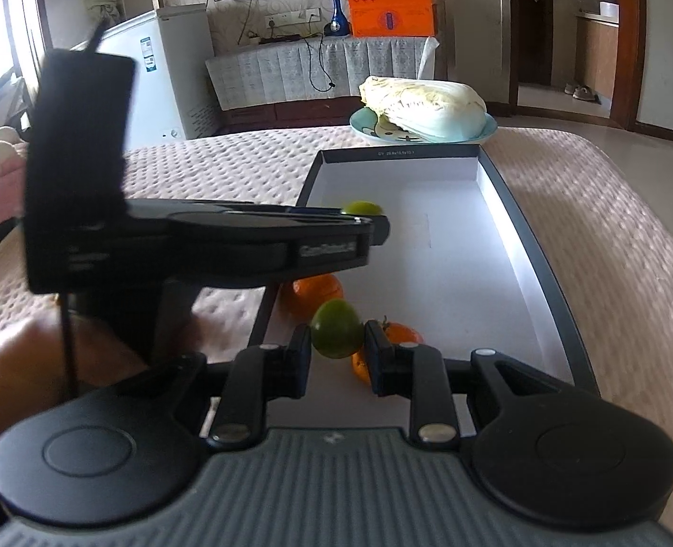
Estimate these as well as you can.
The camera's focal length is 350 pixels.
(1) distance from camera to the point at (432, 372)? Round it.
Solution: about 8 cm
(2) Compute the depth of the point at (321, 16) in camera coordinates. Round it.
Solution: about 168 cm
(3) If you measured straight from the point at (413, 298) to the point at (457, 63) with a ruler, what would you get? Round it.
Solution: about 203 cm
